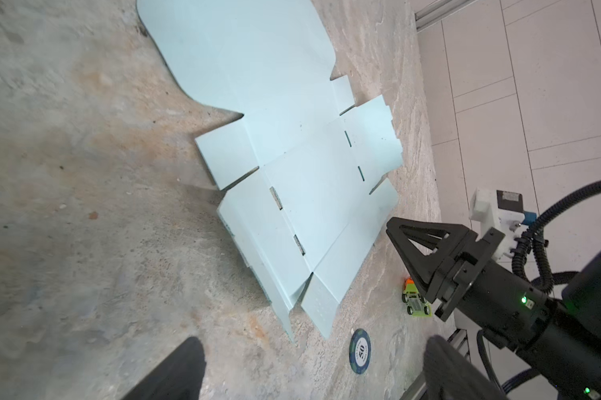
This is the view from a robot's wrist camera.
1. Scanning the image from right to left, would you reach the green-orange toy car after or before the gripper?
before
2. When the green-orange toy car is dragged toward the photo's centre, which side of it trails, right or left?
right
